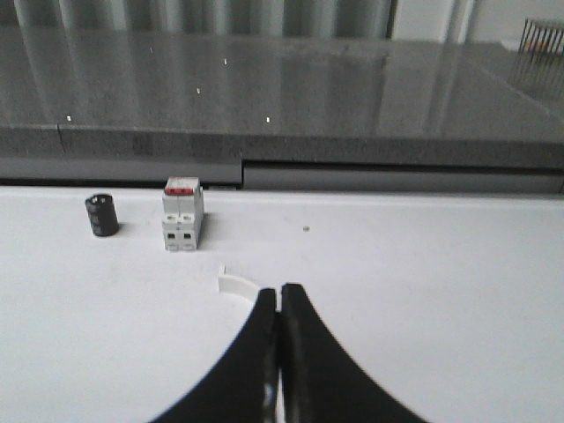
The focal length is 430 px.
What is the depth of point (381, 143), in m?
0.559
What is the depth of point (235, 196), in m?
0.602
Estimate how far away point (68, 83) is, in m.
0.682
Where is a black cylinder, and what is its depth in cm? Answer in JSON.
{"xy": [100, 209], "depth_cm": 49.5}
